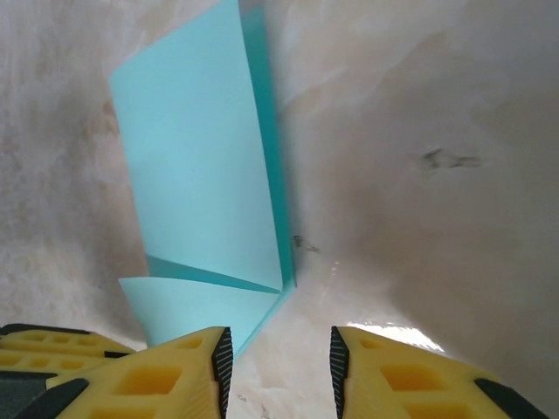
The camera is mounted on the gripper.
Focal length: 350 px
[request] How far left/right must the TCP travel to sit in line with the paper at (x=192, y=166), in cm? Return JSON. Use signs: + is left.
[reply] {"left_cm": 3.8}
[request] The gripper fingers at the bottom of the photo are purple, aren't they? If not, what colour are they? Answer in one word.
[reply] Yellow
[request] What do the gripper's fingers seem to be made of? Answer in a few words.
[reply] Plastic, with black ridged tips
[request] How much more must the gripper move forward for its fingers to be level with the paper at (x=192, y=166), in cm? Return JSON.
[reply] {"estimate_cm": 7.5}
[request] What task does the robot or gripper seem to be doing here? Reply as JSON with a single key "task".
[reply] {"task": "folding a sheet of paper"}
